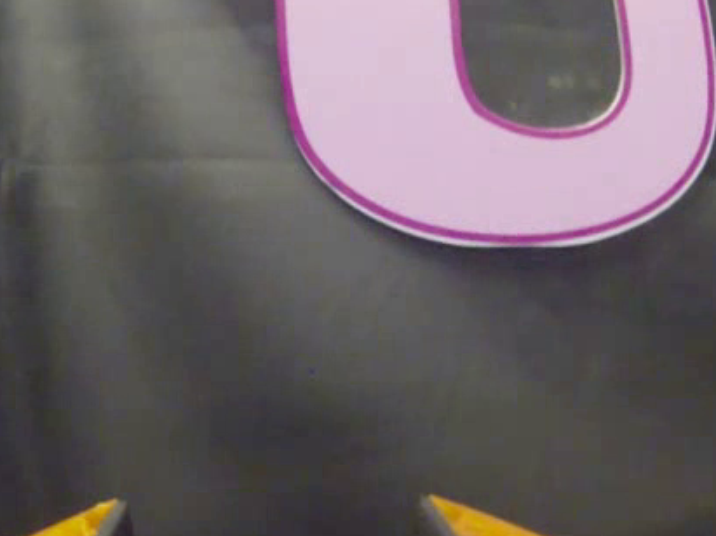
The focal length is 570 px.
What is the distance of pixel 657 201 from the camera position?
341mm

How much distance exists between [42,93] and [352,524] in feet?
1.270

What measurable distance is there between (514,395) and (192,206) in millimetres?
247

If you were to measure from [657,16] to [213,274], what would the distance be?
1.176 ft

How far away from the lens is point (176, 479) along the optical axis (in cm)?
34.2

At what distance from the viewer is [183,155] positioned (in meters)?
0.330

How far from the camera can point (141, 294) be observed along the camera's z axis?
0.336 meters

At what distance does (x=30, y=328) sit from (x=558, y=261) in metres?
0.345

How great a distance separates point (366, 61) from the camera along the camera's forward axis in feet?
1.073

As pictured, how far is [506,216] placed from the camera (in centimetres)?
34.4

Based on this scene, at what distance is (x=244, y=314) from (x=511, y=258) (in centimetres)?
17.0

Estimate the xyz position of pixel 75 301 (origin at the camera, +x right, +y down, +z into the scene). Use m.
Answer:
(-0.179, 0.025, 0.332)

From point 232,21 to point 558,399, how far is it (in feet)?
1.146

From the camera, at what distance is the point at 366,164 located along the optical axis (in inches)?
13.27

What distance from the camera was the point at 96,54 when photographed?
0.314 metres

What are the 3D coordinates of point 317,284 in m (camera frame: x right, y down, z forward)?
(-0.024, 0.011, 0.344)

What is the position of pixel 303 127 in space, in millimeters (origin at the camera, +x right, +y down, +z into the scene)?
(-31, -97, 333)

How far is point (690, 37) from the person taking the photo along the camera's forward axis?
0.309 m
